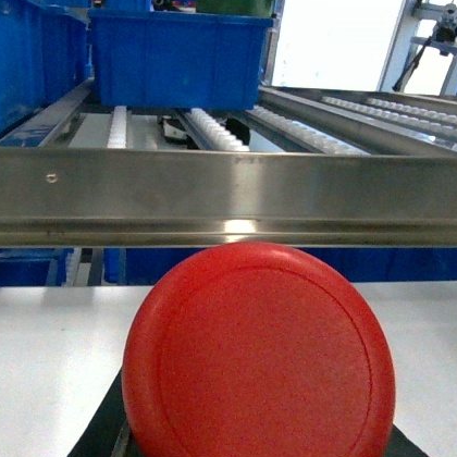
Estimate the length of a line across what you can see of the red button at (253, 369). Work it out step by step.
Actual span ≈ 3.9 cm
Endpoints: (122, 369), (393, 369)
Apparent span = 393 − 122 = 271 px
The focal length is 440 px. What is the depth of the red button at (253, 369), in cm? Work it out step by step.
Distance = focal length × actual span / apparent span = 440 × 3.9 / 271 = 6.3 cm
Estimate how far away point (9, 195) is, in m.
0.397
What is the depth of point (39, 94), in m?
0.725
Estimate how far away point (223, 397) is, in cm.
6.2
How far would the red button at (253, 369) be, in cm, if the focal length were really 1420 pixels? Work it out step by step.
Distance = focal length × actual span / apparent span = 1420 × 3.9 / 271 = 20.4 cm
